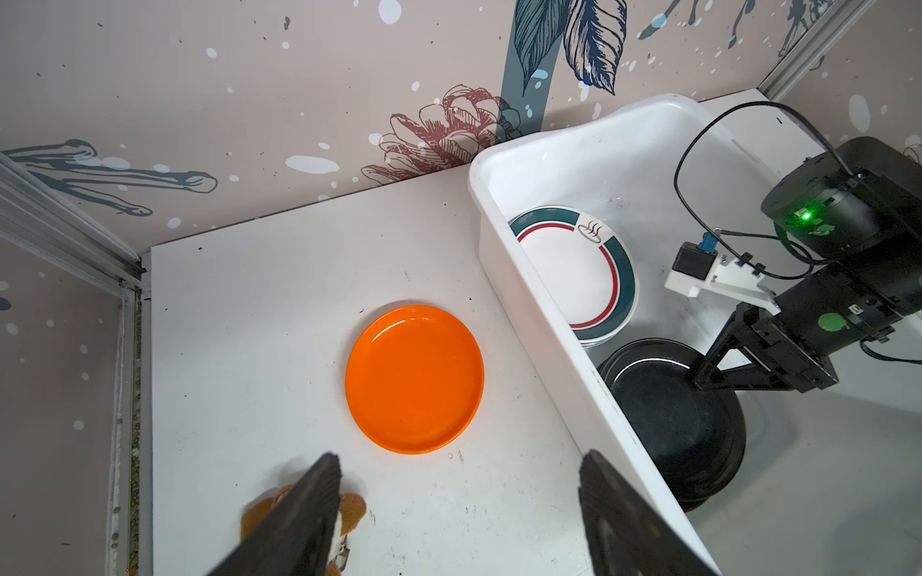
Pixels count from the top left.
Prompt: What distance is the black plate located at (689, 425) from the robot's fingertips (inches)?
Response: 15

Prompt: Checking alignment with the orange plate located at (414, 370): does the arm go left or right?
Response: left

Prompt: By how much should the gripper move forward to bring its tips level with the orange plate located at (414, 370) (inches)?
Response: 9

